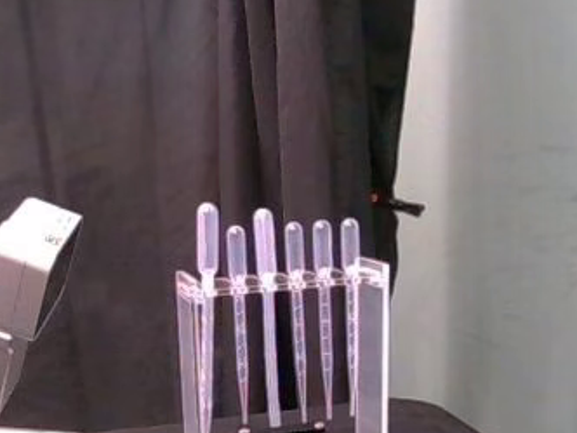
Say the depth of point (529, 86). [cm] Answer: roughly 104.1cm
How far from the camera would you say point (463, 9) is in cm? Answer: roughly 119.6cm
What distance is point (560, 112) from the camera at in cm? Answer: roughly 97.6cm
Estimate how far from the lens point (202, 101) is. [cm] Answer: roughly 109.6cm
